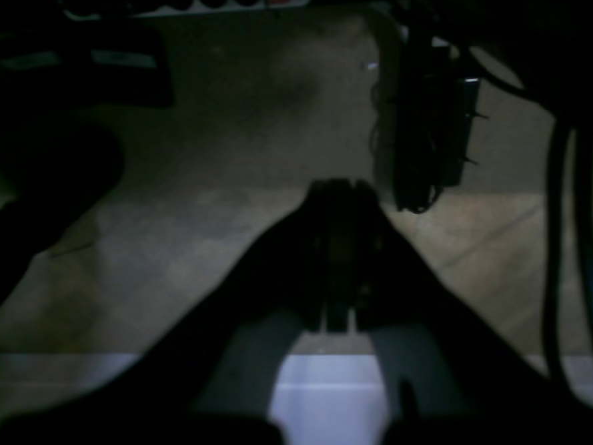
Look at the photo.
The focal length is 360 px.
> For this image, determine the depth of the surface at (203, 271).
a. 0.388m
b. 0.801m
b. 0.801m
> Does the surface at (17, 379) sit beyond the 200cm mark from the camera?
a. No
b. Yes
a. No
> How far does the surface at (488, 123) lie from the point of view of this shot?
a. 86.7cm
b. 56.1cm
b. 56.1cm
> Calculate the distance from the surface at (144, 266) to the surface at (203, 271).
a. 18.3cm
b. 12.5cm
b. 12.5cm
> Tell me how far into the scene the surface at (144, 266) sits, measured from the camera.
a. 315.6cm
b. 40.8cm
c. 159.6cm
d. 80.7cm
d. 80.7cm
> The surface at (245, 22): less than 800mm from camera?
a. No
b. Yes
b. Yes
